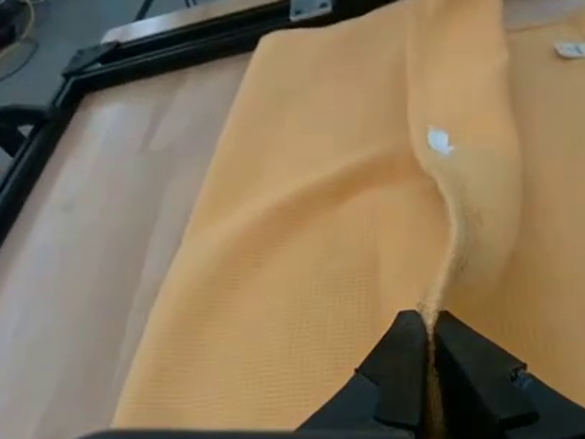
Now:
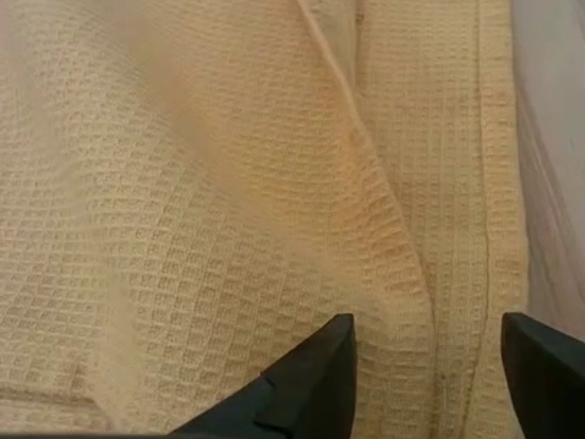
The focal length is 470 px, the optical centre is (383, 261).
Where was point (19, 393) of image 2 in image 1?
out of view
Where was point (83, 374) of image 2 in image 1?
out of view
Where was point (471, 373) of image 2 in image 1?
out of view
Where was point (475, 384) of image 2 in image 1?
out of view
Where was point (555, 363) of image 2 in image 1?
on the gripper
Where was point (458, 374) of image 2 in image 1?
out of view
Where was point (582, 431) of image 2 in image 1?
on the gripper
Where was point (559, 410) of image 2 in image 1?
on the gripper
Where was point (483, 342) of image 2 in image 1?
out of view
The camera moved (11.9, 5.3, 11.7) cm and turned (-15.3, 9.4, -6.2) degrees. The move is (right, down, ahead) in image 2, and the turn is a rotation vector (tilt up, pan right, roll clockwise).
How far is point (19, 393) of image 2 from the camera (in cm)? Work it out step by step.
In image 1: out of view, so can't triangulate
Depth by eye ≈ 12.6 cm
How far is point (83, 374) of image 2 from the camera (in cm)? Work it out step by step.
In image 1: out of view, so can't triangulate
Depth by eye ≈ 12.7 cm
